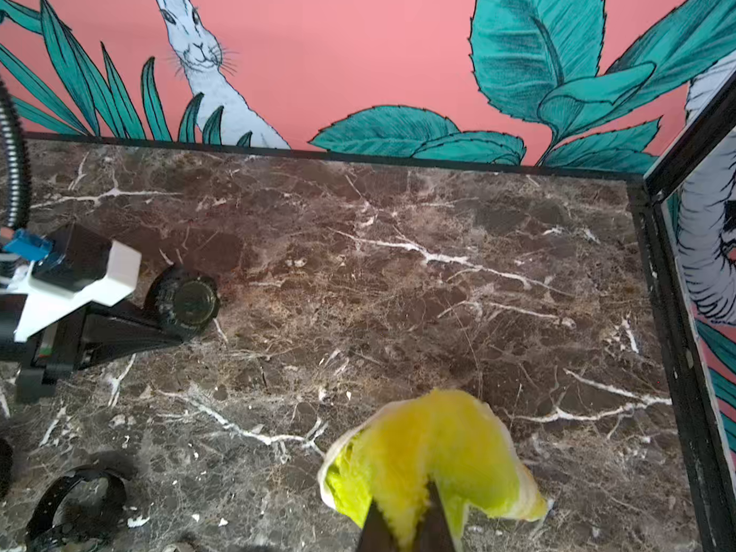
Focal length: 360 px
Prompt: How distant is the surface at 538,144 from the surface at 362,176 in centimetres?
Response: 26.5

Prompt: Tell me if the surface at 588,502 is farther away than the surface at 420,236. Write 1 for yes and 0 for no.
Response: 0

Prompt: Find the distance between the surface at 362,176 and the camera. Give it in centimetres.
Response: 53.9

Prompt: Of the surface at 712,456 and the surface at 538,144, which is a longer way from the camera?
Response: surface at 538,144

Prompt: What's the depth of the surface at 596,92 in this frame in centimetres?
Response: 43.0

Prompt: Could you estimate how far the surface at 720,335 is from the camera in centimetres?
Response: 40.5

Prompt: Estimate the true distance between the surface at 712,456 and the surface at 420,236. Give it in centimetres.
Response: 39.8

